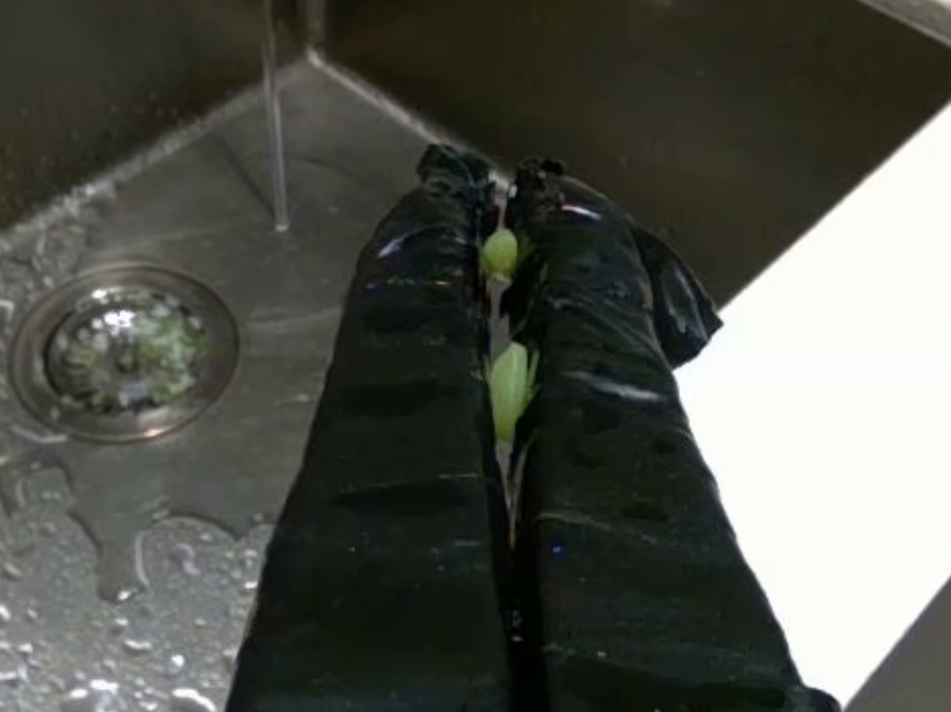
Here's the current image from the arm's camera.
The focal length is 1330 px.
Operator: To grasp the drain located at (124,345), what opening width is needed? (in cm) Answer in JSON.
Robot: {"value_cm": 12}
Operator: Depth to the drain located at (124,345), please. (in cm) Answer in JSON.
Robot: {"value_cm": 70}
